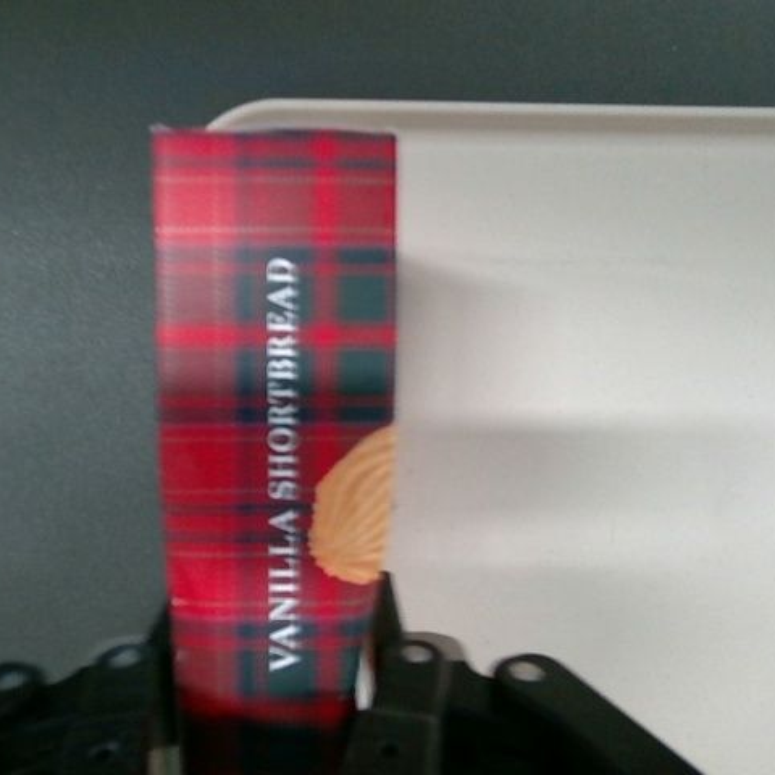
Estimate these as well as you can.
[request] gripper to the tray near <614, 406> move?? left right up down fwd back
[reply] 11.4 cm right, 3.9 cm up, 6.3 cm forward
[request] Can you tell me the distance from the gripper's fingers to the box near <273, 406>?
[reply] Around 7.7 cm
